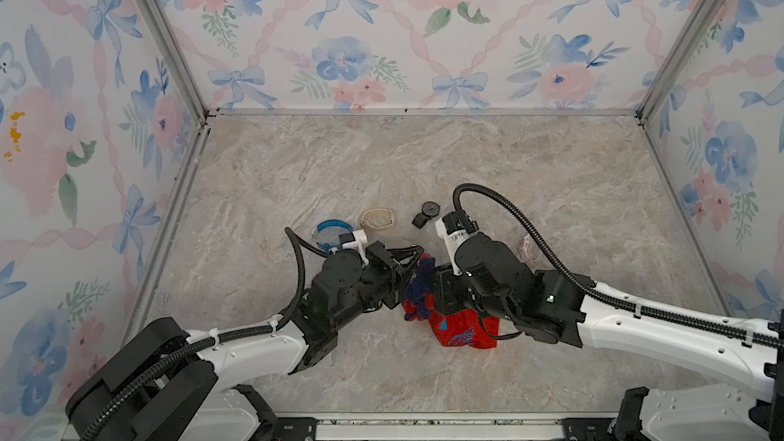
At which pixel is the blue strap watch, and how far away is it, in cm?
(329, 235), 100.7 cm
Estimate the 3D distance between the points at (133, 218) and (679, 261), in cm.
114.1
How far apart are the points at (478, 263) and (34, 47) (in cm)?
70.9
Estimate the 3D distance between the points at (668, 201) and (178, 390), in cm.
104.8
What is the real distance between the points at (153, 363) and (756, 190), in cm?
104.9
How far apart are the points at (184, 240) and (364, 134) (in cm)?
48.1
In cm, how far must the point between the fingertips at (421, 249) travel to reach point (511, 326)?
24.3
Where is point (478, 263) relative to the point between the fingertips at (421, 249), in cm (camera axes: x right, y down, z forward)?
5.7, -2.8, -23.8
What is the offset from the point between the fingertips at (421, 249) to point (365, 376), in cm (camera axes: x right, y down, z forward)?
-10.0, 22.7, 1.1
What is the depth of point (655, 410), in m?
0.632
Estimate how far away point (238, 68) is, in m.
1.167
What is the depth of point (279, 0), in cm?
103.0
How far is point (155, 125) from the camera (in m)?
1.077
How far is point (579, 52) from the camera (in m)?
1.131
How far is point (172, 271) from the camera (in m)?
0.954
